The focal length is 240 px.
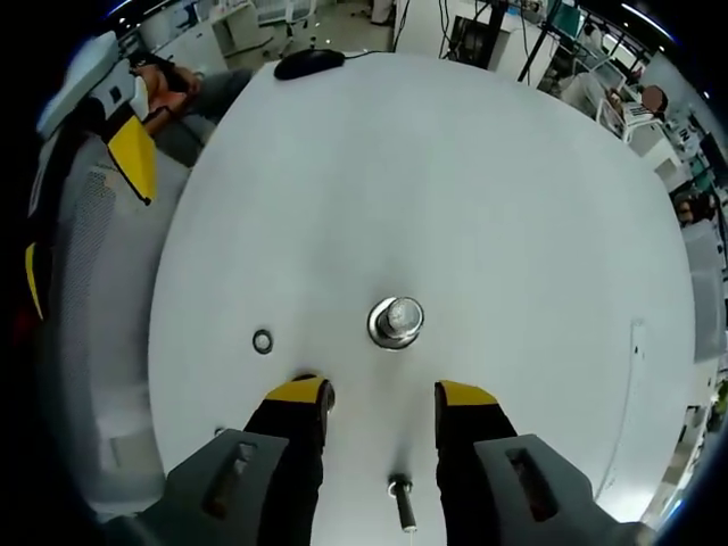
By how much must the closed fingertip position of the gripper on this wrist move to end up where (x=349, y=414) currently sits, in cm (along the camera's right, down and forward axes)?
(-2.0, 3.5, 2.6)

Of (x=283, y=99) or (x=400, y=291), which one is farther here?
(x=283, y=99)

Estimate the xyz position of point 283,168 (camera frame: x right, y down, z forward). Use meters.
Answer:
(-0.084, -0.104, 0.203)

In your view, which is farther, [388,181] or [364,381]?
[388,181]

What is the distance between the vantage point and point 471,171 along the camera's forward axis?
0.666 ft

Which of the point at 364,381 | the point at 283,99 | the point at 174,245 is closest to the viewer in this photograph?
the point at 364,381

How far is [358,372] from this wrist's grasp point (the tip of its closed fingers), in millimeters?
36

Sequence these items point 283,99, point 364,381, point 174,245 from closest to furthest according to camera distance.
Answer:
1. point 364,381
2. point 174,245
3. point 283,99

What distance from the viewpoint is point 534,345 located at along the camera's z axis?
6.39 inches

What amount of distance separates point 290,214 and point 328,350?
11.4 centimetres

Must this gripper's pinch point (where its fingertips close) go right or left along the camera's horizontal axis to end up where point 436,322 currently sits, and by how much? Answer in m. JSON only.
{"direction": "right", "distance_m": 0.042}

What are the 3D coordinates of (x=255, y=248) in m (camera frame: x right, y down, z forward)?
(-0.097, -0.024, 0.182)

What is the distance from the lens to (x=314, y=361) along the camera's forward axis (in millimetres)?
161

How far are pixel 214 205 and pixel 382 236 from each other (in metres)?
0.169

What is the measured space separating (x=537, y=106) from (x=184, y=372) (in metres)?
0.579

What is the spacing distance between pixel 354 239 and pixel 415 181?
0.253 feet

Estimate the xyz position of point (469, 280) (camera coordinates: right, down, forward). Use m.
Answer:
(0.075, 0.002, 0.176)

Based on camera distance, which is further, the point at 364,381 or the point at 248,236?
the point at 248,236

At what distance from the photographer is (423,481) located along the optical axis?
135mm

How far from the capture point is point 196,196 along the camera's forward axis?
0.199 metres

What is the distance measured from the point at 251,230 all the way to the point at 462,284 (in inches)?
7.01

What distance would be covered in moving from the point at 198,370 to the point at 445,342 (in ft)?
0.668

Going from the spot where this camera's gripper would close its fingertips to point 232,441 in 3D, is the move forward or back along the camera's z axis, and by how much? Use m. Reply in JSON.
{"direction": "back", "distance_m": 0.072}

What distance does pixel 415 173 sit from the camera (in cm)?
20.0

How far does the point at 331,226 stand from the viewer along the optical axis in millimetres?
186

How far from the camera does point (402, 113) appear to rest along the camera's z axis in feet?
0.733

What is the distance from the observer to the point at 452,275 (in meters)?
0.177
